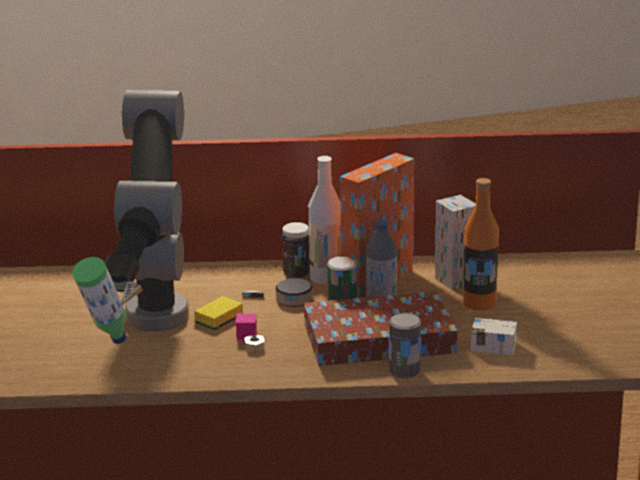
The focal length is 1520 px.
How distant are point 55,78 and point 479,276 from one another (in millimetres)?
3668

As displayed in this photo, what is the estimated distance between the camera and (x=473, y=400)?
4.033m

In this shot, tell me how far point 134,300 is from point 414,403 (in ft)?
3.131

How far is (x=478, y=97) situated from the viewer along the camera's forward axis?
7.305 meters

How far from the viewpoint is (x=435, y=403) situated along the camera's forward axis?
4.032 meters

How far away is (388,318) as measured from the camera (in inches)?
129.00

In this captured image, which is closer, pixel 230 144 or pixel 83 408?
pixel 230 144

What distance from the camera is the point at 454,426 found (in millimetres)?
4064

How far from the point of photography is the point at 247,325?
3299mm

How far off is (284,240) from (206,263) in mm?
227

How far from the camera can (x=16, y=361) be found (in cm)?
324.0

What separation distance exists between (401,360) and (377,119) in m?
4.144

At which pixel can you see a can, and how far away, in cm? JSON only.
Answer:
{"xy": [342, 278], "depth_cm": 336.3}

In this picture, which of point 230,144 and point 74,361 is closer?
point 74,361

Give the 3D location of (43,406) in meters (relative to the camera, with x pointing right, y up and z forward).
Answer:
(-0.568, -0.342, 3.115)

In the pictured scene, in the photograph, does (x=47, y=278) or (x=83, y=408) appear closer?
(x=47, y=278)

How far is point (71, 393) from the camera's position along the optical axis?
10.211 feet

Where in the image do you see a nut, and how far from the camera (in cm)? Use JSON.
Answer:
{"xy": [254, 343], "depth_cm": 325.5}

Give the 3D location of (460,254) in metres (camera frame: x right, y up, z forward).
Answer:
(0.324, -0.033, 3.496)
